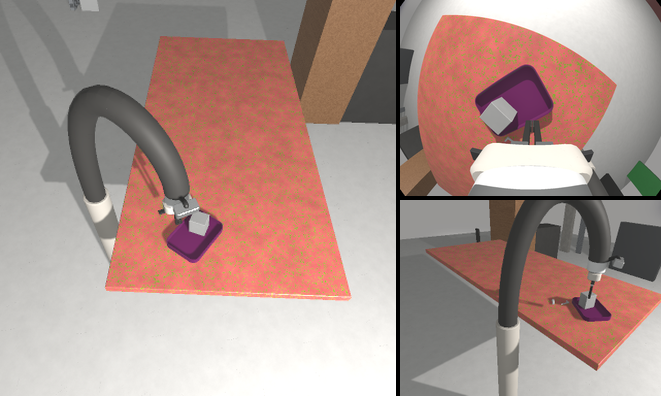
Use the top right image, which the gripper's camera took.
Where does the block sit relative to the end effector, in its frame, along all three axes in cm? Leave out the unit. Use signs: + is right and up and forward. (-6.2, +0.6, +1.7)
